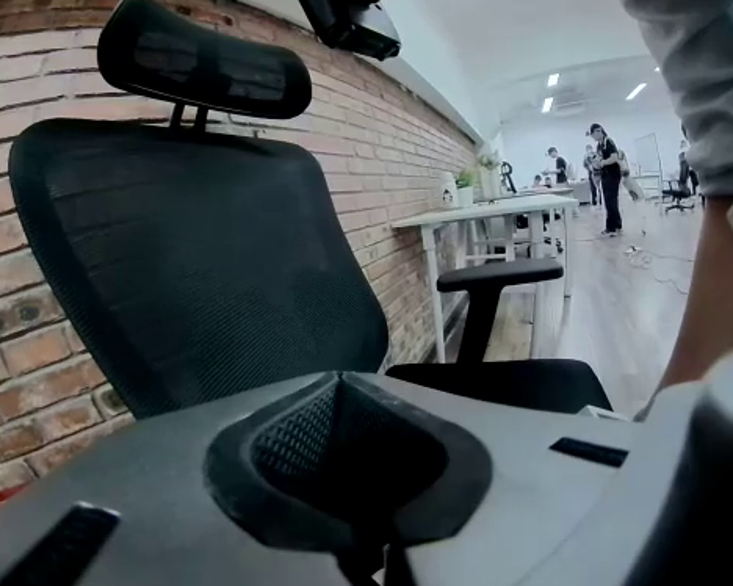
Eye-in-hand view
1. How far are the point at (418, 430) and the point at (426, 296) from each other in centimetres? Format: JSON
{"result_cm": 117.5}
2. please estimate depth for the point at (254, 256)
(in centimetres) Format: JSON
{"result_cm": 31.5}
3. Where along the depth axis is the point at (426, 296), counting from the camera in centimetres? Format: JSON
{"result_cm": 120.9}
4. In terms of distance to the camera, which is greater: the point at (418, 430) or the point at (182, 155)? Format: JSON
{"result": "point at (182, 155)"}
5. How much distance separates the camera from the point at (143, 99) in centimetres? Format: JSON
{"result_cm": 22.3}
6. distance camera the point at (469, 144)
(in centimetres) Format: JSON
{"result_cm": 238.6}
